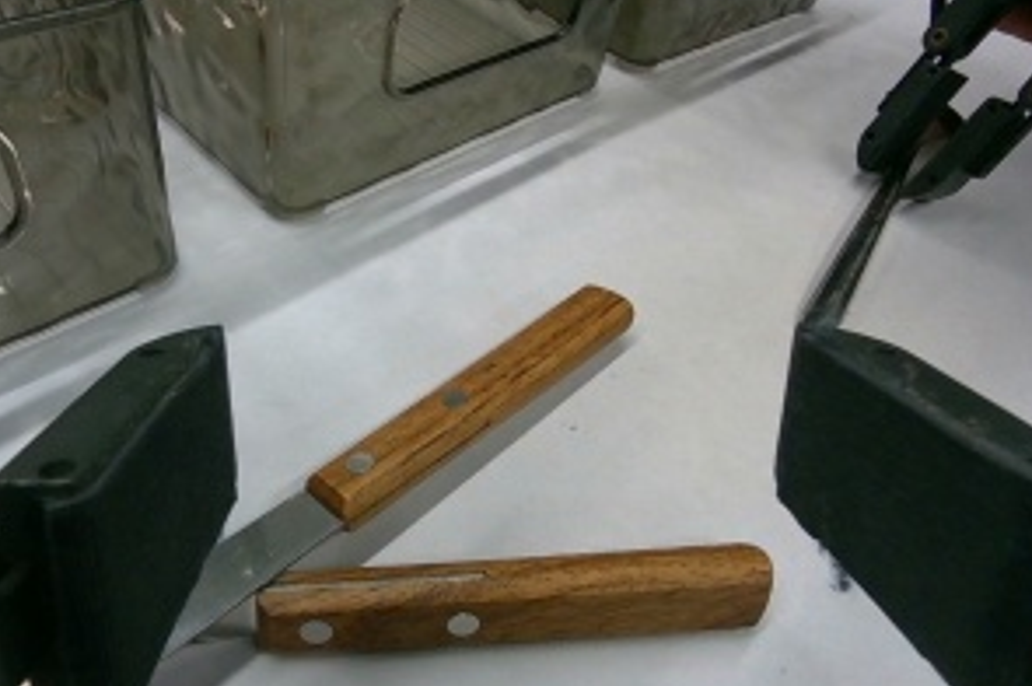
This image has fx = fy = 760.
**Which half of the picture (right or left) would you mask so that the wooden handle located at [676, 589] disappears?
A: right B: left**
A

**To slide the wooden handle away from the centre of the photo, which side of it should I push, left or right?
A: left B: right**
A

